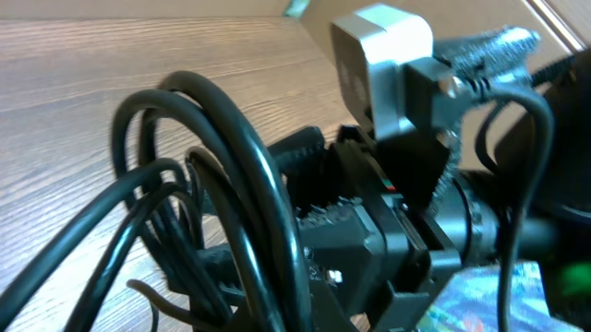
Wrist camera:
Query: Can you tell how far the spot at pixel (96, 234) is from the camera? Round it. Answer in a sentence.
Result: The spot at pixel (96, 234) sits about 0.38 metres away.
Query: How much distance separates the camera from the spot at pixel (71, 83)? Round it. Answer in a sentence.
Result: It's roughly 0.46 metres from the lens.
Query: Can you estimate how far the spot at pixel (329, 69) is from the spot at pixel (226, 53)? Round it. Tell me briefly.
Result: About 0.33 metres apart.
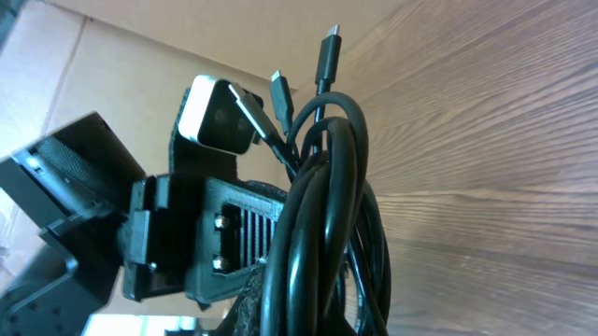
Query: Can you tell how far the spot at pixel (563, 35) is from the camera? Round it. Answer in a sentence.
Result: The spot at pixel (563, 35) sits about 0.32 metres away.
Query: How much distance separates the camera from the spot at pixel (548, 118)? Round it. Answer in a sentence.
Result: It's roughly 0.32 metres from the lens.
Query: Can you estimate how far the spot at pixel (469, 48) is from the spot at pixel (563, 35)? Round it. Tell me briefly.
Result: About 0.12 metres apart.
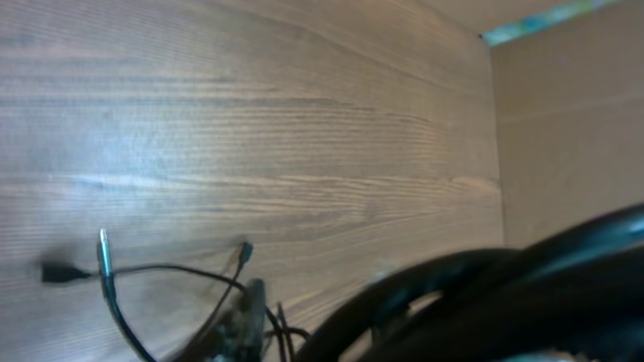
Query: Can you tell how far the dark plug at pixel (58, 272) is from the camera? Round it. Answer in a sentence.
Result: The dark plug at pixel (58, 272) sits about 0.29 metres away.
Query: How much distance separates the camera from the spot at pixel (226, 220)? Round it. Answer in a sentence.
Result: It's roughly 0.39 metres from the lens.
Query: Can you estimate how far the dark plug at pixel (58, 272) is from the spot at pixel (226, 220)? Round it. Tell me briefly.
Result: About 0.16 metres apart.
